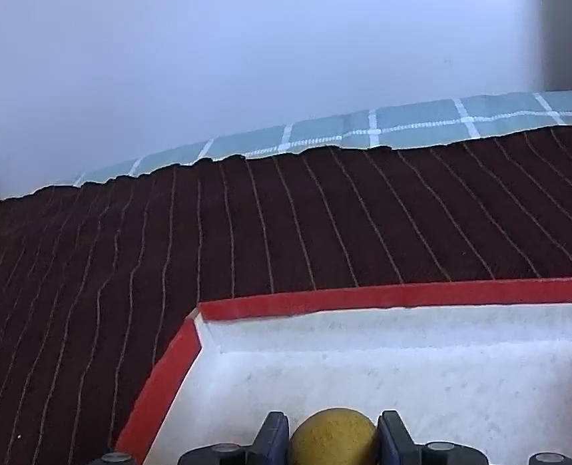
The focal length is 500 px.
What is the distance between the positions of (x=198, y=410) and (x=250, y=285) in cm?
9.8

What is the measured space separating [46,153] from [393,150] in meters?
0.790

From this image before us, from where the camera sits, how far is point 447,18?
0.644 m

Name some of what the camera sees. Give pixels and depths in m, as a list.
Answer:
- yellow-green fruit (334, 456): 0.119 m

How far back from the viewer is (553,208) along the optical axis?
0.294 meters

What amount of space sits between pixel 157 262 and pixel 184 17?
20.70 inches

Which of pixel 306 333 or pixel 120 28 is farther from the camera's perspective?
pixel 120 28

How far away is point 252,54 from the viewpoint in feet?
2.439

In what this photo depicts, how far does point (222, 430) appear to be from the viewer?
213 millimetres

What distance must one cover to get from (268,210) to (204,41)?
0.486 m

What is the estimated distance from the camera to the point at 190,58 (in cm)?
76.7

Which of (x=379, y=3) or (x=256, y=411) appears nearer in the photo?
(x=256, y=411)

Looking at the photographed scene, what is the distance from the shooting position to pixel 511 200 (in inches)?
12.21

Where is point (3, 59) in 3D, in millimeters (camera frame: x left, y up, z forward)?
(552, 353, 821)

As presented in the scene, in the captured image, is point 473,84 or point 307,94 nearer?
point 473,84

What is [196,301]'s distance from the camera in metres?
0.304

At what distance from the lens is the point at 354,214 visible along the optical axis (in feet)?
1.109

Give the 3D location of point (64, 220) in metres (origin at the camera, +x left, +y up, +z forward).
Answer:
(0.223, 0.018, 0.469)
